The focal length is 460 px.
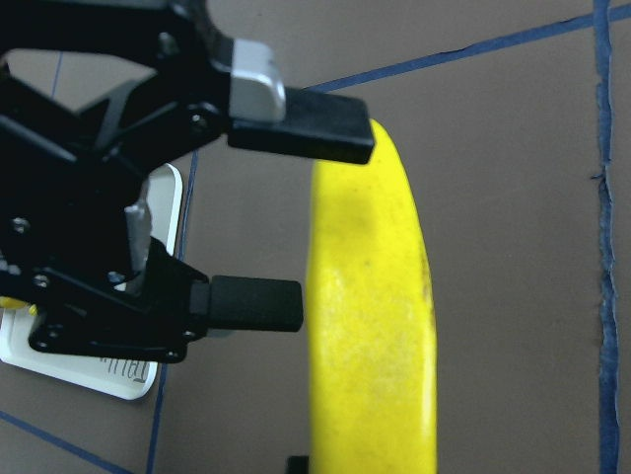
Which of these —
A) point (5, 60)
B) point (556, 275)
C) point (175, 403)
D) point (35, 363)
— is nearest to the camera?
point (5, 60)

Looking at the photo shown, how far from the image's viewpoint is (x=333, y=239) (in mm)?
133

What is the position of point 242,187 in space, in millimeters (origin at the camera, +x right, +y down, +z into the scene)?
(-77, -50, 469)

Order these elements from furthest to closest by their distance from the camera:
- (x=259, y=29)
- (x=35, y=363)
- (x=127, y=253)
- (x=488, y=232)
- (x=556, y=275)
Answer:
1. (x=35, y=363)
2. (x=259, y=29)
3. (x=488, y=232)
4. (x=556, y=275)
5. (x=127, y=253)

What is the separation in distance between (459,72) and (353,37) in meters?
0.118

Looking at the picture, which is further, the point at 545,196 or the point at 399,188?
the point at 545,196

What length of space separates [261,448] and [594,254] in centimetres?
29.9

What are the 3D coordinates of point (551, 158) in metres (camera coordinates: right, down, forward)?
(0.157, -0.051, 0.304)

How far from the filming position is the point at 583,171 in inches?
11.49

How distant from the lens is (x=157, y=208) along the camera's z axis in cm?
54.3

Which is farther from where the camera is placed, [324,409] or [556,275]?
[556,275]

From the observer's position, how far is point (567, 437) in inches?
10.57

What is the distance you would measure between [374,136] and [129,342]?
12.2 centimetres

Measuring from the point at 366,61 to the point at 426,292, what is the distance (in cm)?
33.2

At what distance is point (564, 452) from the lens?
0.880 ft

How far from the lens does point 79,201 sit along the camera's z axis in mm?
128

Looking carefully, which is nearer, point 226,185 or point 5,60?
point 5,60

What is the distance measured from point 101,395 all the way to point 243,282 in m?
0.436

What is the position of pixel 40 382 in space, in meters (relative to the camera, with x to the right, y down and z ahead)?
(-0.372, 0.199, 0.613)

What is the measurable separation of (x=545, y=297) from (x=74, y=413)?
1.790ft

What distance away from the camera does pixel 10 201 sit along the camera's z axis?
0.410 ft

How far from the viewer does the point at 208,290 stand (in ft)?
0.625

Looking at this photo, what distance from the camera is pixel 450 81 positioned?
35.8 cm
